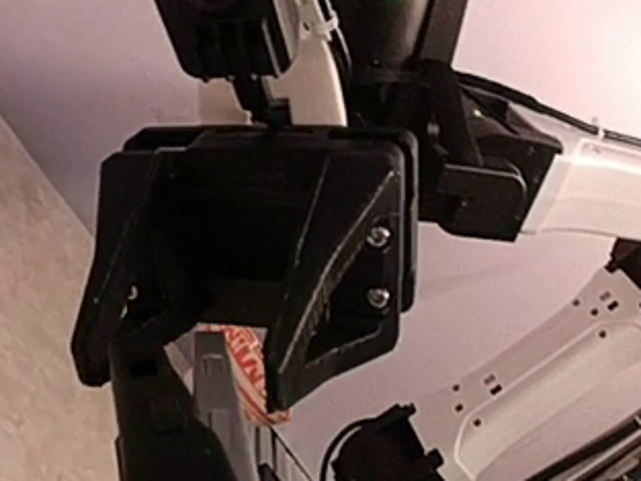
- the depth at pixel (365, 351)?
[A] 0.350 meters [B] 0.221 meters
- B
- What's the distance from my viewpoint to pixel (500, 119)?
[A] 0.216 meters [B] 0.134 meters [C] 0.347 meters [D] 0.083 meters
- C
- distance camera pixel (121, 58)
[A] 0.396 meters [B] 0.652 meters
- B
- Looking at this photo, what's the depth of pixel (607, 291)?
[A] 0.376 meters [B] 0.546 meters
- B
